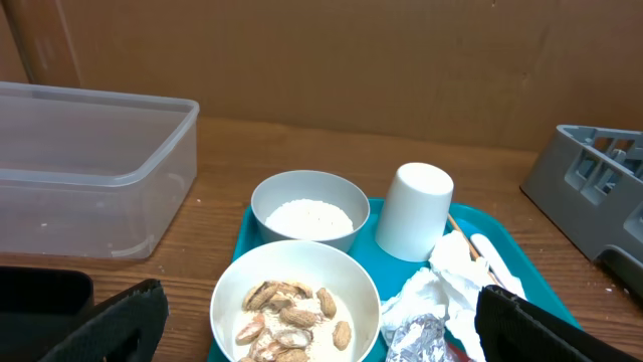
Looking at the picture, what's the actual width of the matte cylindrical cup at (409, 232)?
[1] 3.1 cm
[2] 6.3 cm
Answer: [2] 6.3 cm
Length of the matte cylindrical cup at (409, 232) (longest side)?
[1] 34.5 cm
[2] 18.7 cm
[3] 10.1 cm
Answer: [3] 10.1 cm
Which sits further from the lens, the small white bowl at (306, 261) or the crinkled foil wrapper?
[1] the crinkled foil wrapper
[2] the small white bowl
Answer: [2] the small white bowl
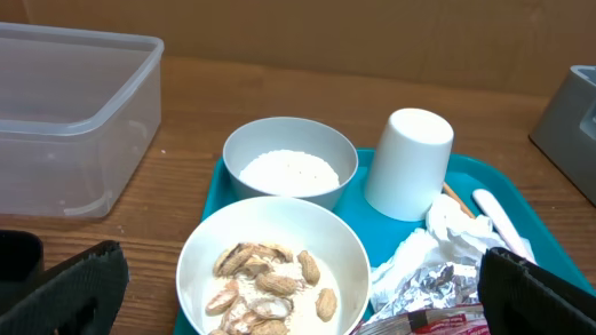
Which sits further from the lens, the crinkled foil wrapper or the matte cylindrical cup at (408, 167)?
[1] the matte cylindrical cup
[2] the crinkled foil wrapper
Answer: [1] the matte cylindrical cup
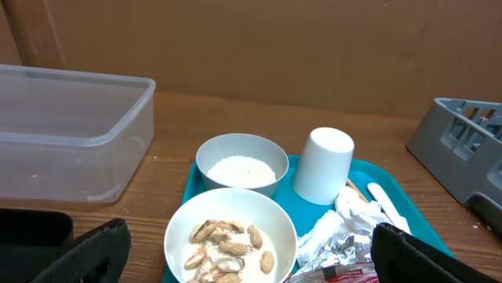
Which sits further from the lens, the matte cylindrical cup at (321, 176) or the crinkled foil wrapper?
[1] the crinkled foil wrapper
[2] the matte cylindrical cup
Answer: [2] the matte cylindrical cup
